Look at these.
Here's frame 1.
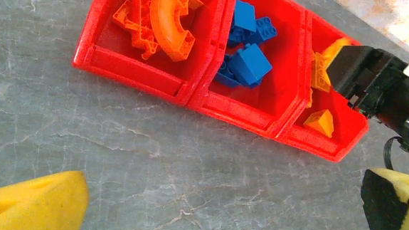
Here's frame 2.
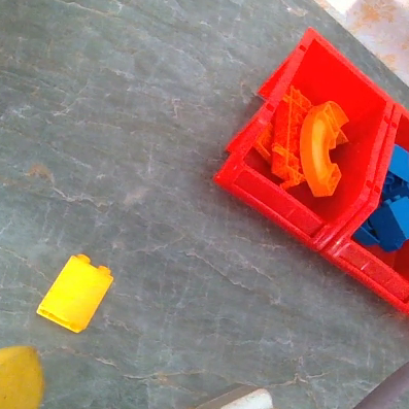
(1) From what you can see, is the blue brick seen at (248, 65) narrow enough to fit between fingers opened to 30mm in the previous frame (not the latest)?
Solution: no
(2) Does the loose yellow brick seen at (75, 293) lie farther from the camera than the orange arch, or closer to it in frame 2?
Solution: closer
